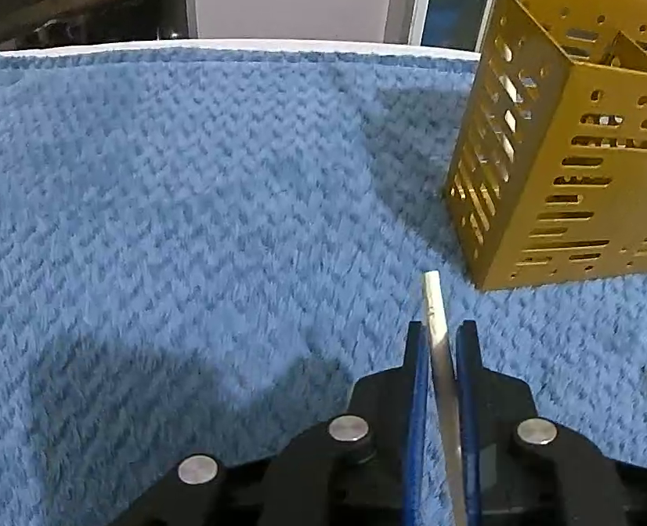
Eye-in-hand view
<question>Looking at this photo, what's the depth of the spot at pixel x=107, y=180, in centimeters?</question>
<answer>27.6 centimeters</answer>
<question>distance from camera to the spot at pixel x=569, y=272, in centimeters?</question>
<answer>22.8 centimeters</answer>
<question>What is the distance between the camera and the spot at pixel x=114, y=498, in centimeters?</question>
<answer>16.9 centimeters</answer>
<question>Where along the depth axis is the spot at pixel x=159, y=497, counting from the camera, in centimeters?</question>
<answer>7.0 centimeters</answer>
